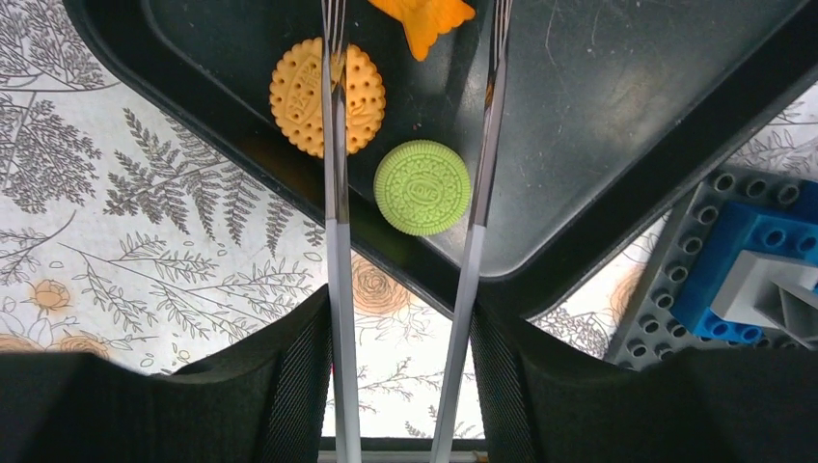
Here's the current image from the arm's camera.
If a detector's box slid from the orange cookie at pixel (296,74) onto the green cookie at pixel (422,176) by mistake, did it slide right or left?
right
Because of the black tray at pixel (651,79), which side of the frame is the safe lane, left or right?
left
From the viewpoint of someone facing the lens, which side is the green cookie at pixel (422,176) on when compared to the orange cookie at pixel (296,74), left or right?
left
Pushing a blind up over this picture from the bottom, which disappears first: the green cookie at pixel (422,176) or the orange cookie at pixel (296,74)?
the green cookie
